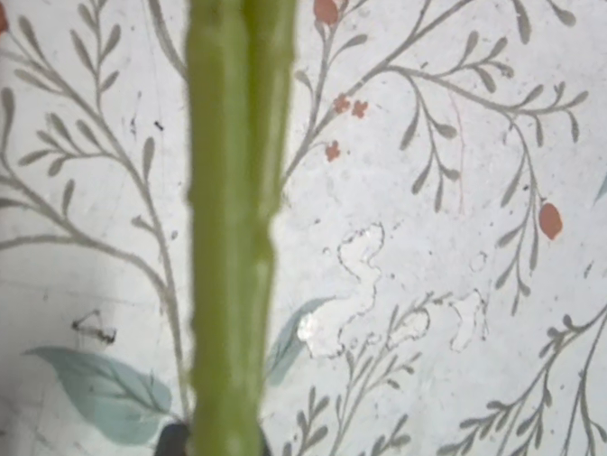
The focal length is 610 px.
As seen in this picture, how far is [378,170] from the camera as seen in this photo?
136mm

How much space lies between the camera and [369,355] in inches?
5.91

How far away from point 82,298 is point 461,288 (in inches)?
3.61

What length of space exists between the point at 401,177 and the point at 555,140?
0.048 m

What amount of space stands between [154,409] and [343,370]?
44 millimetres

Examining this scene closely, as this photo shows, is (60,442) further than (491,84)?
No

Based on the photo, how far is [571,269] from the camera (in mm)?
178

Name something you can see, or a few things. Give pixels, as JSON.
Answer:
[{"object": "stems", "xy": [234, 42]}]

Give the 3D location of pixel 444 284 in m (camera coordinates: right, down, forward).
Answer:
(0.032, 0.011, 0.156)

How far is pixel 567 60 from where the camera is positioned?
0.155 metres

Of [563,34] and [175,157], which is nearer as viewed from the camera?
[175,157]

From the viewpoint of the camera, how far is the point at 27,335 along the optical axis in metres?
0.108

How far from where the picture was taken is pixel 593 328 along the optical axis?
19.0 cm

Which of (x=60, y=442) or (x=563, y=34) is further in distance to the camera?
(x=563, y=34)

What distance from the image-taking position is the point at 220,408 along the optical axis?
9.9 centimetres

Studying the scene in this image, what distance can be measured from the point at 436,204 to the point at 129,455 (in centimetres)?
8.3

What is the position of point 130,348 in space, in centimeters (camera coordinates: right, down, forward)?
(-3.4, 2.1, 11.9)

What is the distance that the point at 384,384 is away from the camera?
15.5 centimetres
